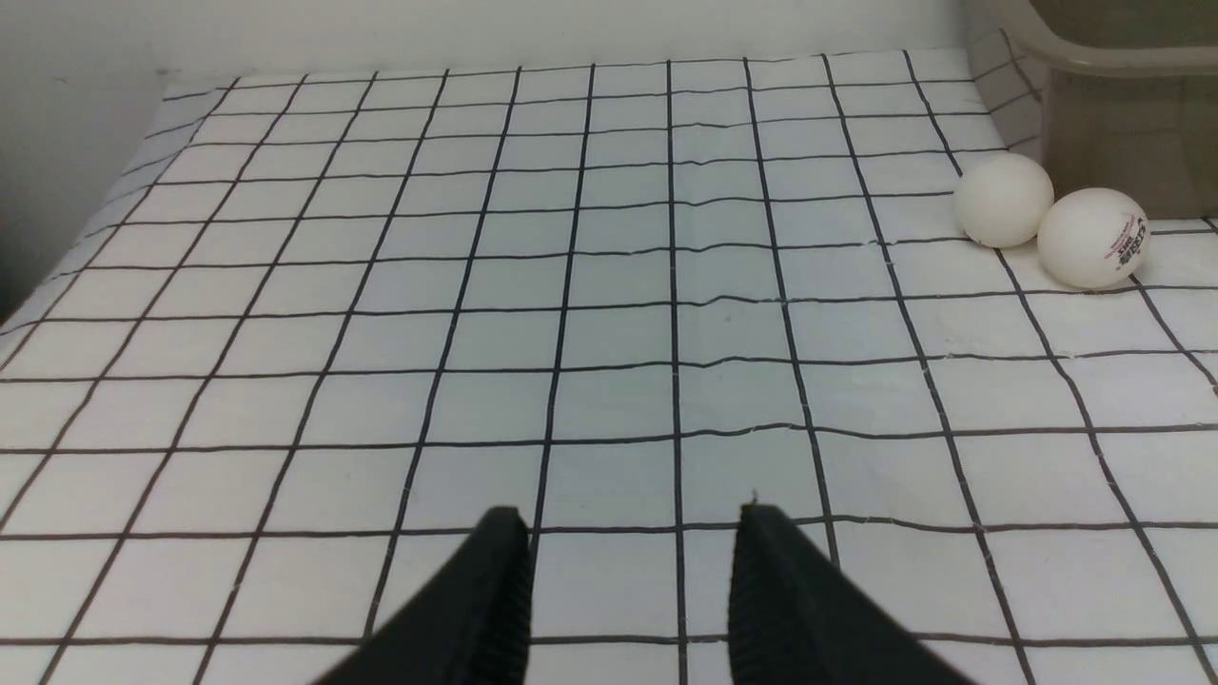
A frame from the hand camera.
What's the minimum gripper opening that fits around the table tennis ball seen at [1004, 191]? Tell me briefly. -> 0.038 m
